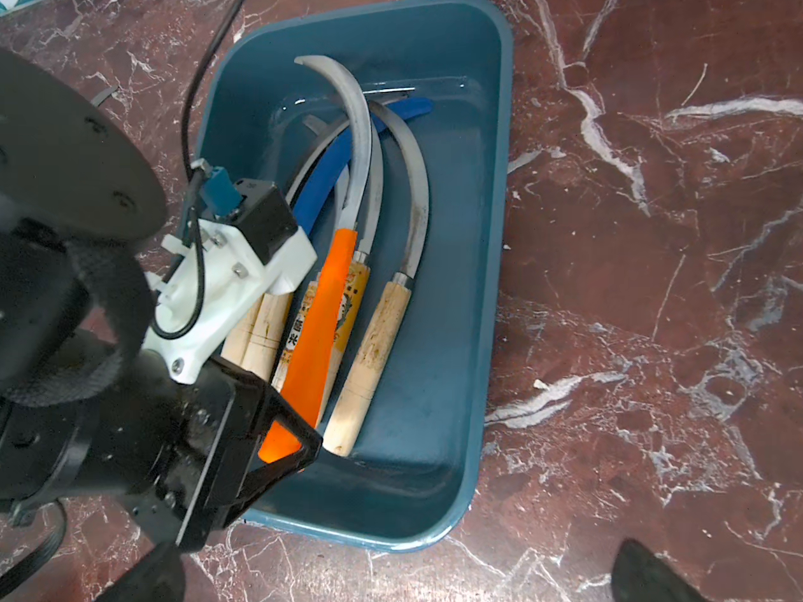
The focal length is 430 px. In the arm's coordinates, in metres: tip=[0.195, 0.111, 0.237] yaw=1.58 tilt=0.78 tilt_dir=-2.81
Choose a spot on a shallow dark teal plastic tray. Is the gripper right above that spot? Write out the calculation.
Shallow dark teal plastic tray: pixel (386, 499)
Spot straight below the gripper: (479, 491)
Gap right in the image ≈ -0.072 m
Gap up in the image ≈ -0.012 m
Image right, in the arm's axes = (cos(yaw), sin(yaw)) = (cos(1.58), sin(1.58)) = (-0.009, 1.000)
Image up, in the arm's axes = (-sin(yaw), cos(yaw)) = (-1.000, -0.009)
Move = gap right * image right + gap up * image up = -0.072 * (-0.009, 1.000) + (-0.012) * (-1.000, -0.009) = (0.013, -0.072) m
Target = tip + move = (0.195, 0.111) + (0.013, -0.072) = (0.208, 0.039) m
Length of the move = sqrt(0.013^2 + (-0.072)^2) = 0.073 m
Lined up (within 0.02 m)? 0.073 >= 0.02, so no
